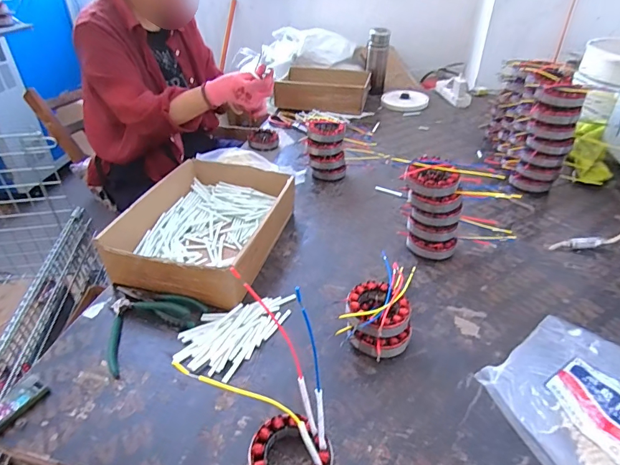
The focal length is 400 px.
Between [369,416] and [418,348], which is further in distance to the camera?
[418,348]

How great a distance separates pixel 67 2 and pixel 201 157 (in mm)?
1776

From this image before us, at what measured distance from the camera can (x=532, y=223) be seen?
0.821 metres

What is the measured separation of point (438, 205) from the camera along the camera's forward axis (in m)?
0.678

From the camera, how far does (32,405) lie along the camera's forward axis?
0.481 meters

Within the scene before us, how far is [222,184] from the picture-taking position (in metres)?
0.857

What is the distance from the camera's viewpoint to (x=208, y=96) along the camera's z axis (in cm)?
87.2

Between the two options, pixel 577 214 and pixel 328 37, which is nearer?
pixel 577 214

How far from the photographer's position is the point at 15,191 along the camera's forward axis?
1.194 metres

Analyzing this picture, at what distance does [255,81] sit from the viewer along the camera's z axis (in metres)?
0.844

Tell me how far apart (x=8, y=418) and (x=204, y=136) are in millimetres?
1028

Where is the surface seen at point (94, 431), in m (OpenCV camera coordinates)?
(-0.258, 0.237, 0.464)

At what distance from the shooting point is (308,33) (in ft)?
5.144

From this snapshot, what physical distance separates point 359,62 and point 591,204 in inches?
42.50

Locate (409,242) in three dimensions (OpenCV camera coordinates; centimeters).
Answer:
(18.6, 1.8, 75.4)

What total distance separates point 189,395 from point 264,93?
0.641m

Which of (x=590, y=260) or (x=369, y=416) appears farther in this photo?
(x=590, y=260)

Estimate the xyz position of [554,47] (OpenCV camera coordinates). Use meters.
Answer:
(0.826, -0.629, 1.384)

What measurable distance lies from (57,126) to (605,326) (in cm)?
144.4

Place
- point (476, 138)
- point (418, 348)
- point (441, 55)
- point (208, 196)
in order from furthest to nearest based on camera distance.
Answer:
point (441, 55), point (476, 138), point (208, 196), point (418, 348)

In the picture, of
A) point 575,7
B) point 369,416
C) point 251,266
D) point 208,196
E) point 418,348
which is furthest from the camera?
point 575,7

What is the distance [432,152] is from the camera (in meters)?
1.086

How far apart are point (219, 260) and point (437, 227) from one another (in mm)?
388
